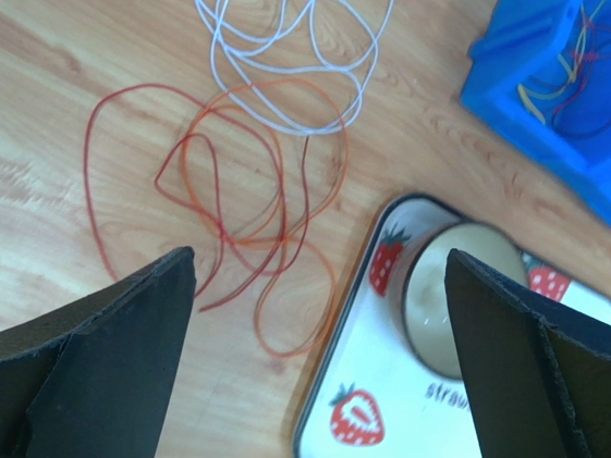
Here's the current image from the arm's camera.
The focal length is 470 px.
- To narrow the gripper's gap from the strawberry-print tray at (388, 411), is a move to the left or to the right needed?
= right
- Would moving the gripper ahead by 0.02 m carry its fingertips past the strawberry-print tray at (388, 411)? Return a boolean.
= false
